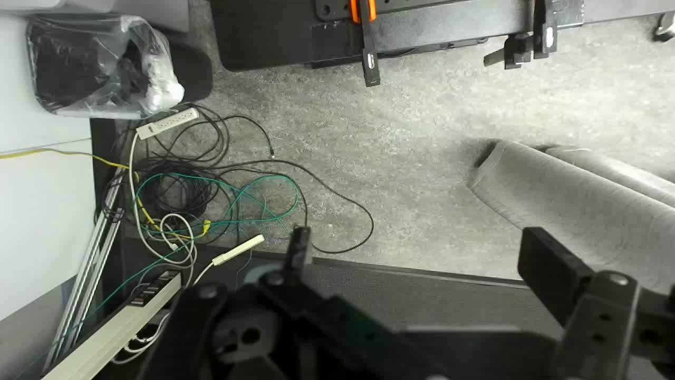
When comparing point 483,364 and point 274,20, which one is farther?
point 274,20

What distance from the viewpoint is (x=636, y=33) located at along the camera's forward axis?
4.715 feet

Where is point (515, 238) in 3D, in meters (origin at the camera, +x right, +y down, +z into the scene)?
(0.771, 0.209, 1.694)

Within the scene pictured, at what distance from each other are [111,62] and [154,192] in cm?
77.9

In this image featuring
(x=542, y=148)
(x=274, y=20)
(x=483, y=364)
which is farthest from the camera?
(x=542, y=148)

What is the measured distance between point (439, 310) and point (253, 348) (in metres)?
1.843

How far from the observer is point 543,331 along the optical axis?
5.745 ft

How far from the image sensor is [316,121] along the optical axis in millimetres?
1672

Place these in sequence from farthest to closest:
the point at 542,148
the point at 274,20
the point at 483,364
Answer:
1. the point at 542,148
2. the point at 274,20
3. the point at 483,364

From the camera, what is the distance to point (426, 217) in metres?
1.723

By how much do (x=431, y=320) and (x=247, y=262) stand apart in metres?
0.929

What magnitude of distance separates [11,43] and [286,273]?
1.552m

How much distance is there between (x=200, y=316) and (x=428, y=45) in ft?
1.590

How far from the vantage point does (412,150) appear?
1.652 meters

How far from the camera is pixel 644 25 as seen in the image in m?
1.426

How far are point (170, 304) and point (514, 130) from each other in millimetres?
1724

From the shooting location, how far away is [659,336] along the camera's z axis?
11.1 centimetres

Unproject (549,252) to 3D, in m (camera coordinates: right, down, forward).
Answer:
(0.074, 0.022, 0.136)

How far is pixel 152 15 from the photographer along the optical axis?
4.232 feet

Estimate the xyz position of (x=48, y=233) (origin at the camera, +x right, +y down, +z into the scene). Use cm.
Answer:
(-112.1, 16.4, 149.2)

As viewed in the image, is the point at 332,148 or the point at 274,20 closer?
the point at 274,20

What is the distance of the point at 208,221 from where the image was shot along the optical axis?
185.0cm

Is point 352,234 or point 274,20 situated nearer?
point 274,20
